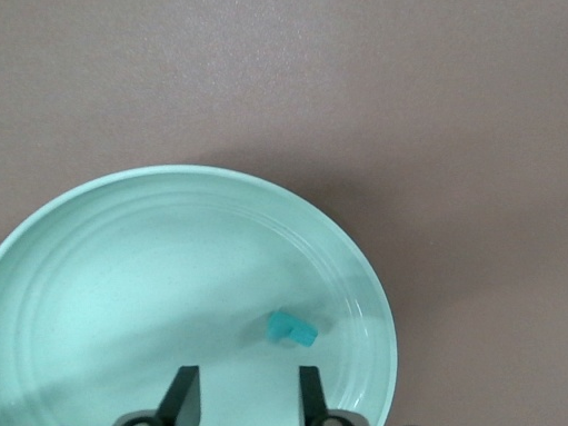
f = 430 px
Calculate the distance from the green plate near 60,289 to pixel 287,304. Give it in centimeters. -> 10.9 cm
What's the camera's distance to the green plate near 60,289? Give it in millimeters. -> 200 mm
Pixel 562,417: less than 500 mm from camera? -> yes
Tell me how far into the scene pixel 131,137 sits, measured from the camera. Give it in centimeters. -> 19.7 cm
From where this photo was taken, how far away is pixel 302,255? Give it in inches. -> 8.2 in
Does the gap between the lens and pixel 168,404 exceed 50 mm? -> yes
